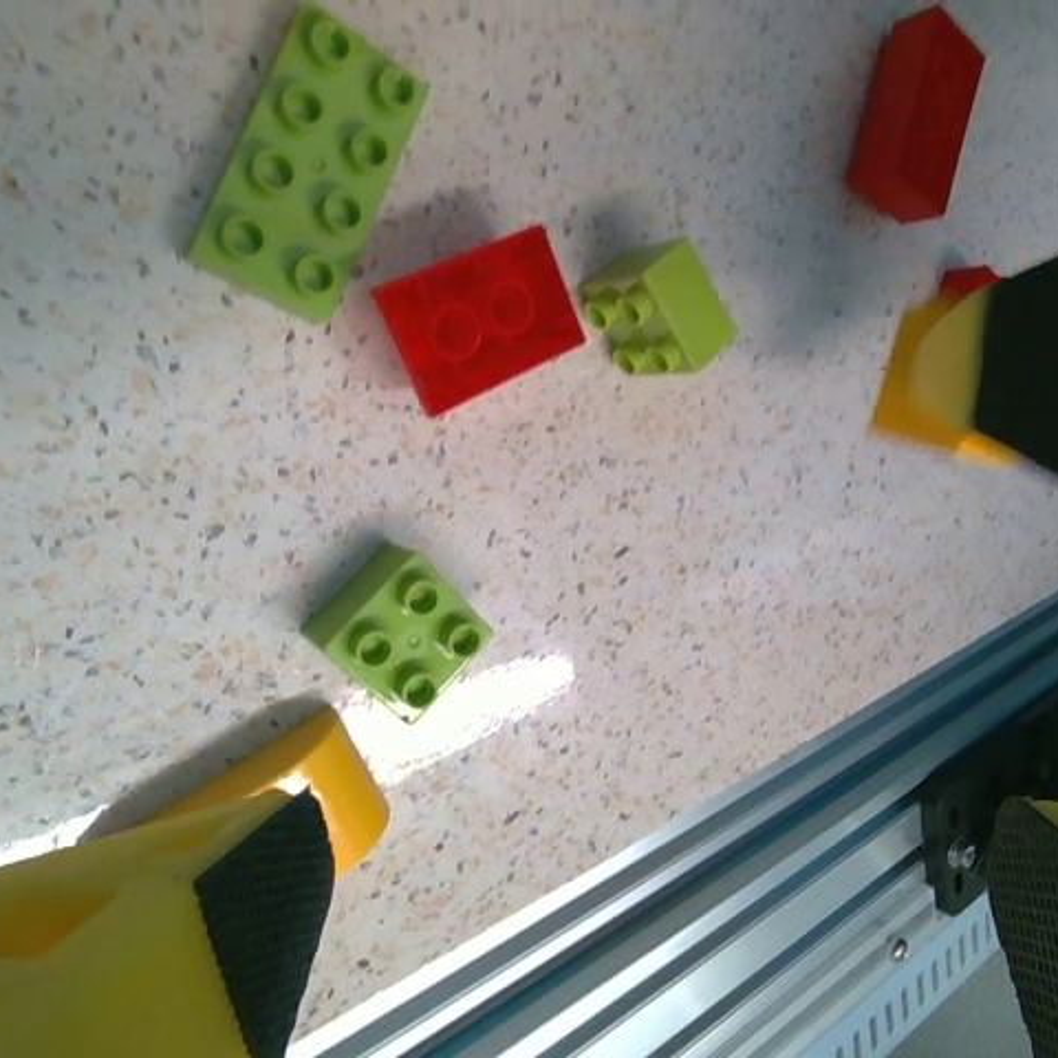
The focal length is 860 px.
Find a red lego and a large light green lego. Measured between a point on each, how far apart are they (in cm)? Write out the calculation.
Red lego: pixel (488, 314), depth ≈ 20.8 cm
Large light green lego: pixel (287, 221), depth ≈ 18.9 cm
Difference across the image ≈ 4.4 cm
Depth difference = 20.8 - 18.9 = 1.9 cm
Distance = sqrt(difference across the image^2 + depth difference^2) = sqrt(4.4^2 + 1.9^2) = 4.8 cm
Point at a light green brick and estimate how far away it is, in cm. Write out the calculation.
Pixel: (400, 629)
Edge pixels: (350, 582), (450, 682)
Apparent size = sqrt((450 - 350)^2 + (682 - 582)^2) = 141 px
Physical size ≈ 3.5 cm
Distance from the camera = focal length * physical size / apparent size = 860 * 3.5 / 141 = 21.3 cm
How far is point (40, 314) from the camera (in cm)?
17.2
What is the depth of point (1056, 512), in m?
0.42
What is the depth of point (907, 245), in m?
0.33
